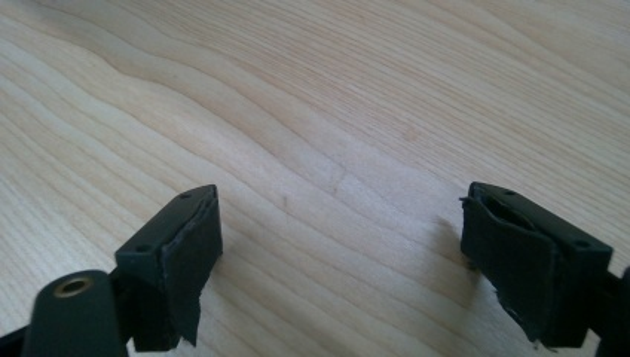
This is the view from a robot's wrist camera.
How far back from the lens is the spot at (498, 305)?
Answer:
9.7 cm
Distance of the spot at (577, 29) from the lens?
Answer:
14.8 cm
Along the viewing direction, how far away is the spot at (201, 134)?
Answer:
12.6 cm
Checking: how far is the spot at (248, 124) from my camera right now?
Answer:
12.7 cm
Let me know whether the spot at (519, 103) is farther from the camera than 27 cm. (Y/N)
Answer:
N
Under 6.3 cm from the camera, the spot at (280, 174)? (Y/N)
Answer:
N
